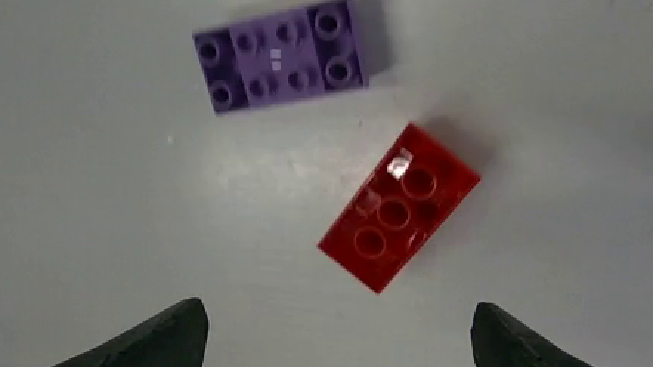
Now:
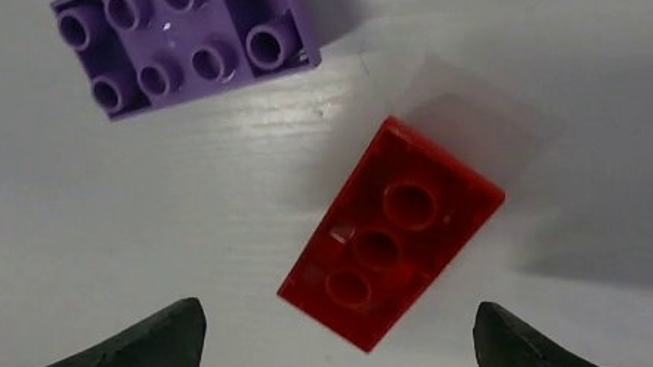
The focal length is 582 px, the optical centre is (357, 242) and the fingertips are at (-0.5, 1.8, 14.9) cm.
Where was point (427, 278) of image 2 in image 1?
[425, 236]
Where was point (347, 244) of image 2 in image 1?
[373, 210]
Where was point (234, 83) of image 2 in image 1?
[311, 93]
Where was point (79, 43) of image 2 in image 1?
[211, 60]
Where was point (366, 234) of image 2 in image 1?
[387, 202]
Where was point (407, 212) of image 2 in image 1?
[416, 187]
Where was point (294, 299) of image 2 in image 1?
[329, 251]
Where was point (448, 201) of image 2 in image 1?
[444, 180]
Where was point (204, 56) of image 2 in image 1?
[295, 76]
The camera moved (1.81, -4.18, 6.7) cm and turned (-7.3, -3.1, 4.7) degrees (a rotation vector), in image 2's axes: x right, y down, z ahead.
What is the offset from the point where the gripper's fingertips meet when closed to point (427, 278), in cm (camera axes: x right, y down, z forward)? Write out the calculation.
In image 1: (425, 236)
Lens distortion: small
Without the rotation = (425, 236) rotated by (7.3, 3.1, -4.7) degrees = (454, 154)
Disparity in y = 154 − 278 = -124 px
Pixels from centre = 154 − 242 = -88 px
Depth = (focal length × move down − pixels from centre × move ahead) ÷ disparity = (582 × (-4.18) − (-88) × 6.7) ÷ (-124) = (-2432.76 − (-589.6)) ÷ (-124) = -1843.16 ÷ (-124) = 14.9 cm
Right of the camera = (x − centre x) × depth ÷ focal length = (427 − 357) × 14.9 ÷ 582 = 1.8 cm
Down from the camera = (y − centre y) × depth ÷ focal length = (278 − 242) × 14.9 ÷ 582 = 0.9 cm
Offset = (right, down, depth) − fingertips = (1.8, 0.9, 14.9) − (-0.5, 1.8, 14.9) = (2.3, -0.9, 0.0) cm
If I closed now, would that point be between the fingertips? maybe
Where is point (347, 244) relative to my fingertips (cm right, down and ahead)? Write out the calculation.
In image 1: (373, 210)
Lens distortion: small
Without the rotation = (373, 210) rotated by (7.3, 3.1, -4.7) degrees = (399, 132)
Disparity in y = 132 − 244 = -112 px
Pixels from centre = 132 − 242 = -110 px
Depth = (focal length × move down − pixels from centre × move ahead) ÷ disparity = (582 × (-4.18) − (-110) × 6.7) ÷ (-112) = (-2432.76 − (-737)) ÷ (-112) = -1695.76 ÷ (-112) = 15.1 cm
Right of the camera = (x − centre x) × depth ÷ focal length = (347 − 357) × 15.1 ÷ 582 = -0.3 cm
Down from the camera = (y − centre y) × depth ÷ focal length = (244 − 242) × 15.1 ÷ 582 = 0.1 cm
Offset = (right, down, depth) − fingertips = (-0.3, 0.1, 15.1) − (-0.5, 1.8, 14.9) = (0.2, -1.7, 0.2) cm
If I closed now, would that point be between the fingertips? maybe
